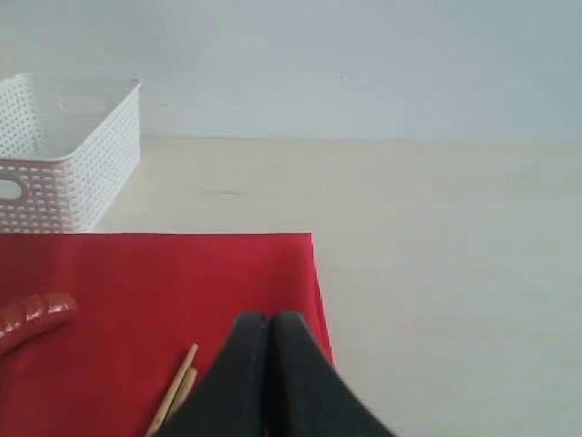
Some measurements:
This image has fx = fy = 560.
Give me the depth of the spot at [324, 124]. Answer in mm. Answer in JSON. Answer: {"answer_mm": 687}
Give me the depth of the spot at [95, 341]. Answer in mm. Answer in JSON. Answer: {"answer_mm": 385}
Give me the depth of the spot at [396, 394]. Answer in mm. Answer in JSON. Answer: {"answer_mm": 367}
